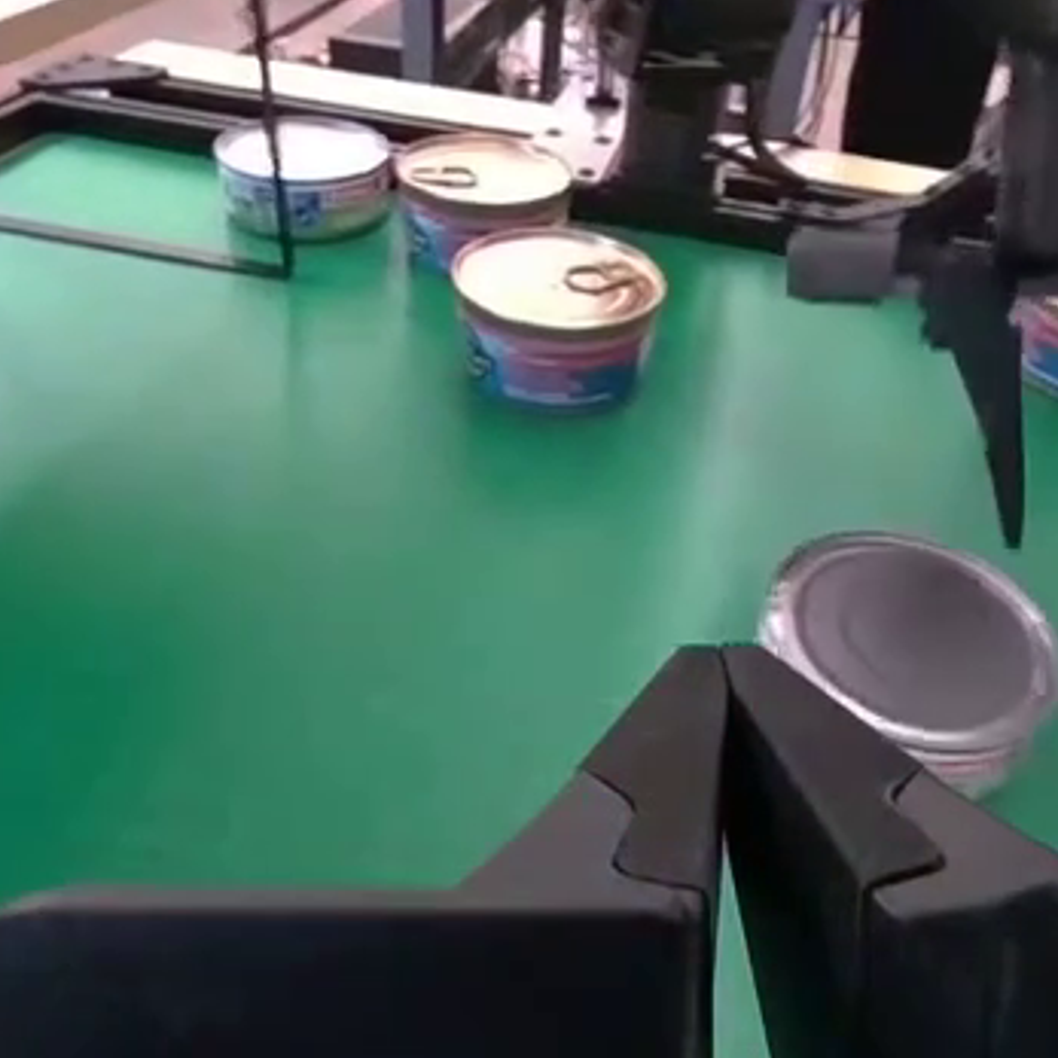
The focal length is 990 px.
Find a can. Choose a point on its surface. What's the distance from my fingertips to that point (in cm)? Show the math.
Where the fingertips would meet: at (730, 694), depth ≈ 11.0 cm
Can: at (559, 294), depth ≈ 39.8 cm
Ahead = object depth − fingertip depth = 39.8 − 11.0 = 28.8 cm
Right of the fingertips ≈ -4.2 cm
Down from the fingertips ≈ -11.1 cm
Total distance = √(ahead² + right² + down²) = √(28.8² + (-4.2)² + (-11.1)²) = 31.1 cm
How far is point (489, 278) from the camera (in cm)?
39.9
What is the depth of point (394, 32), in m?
1.860
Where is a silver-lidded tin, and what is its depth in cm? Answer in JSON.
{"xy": [913, 632], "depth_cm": 26.6}
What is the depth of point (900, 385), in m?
0.449
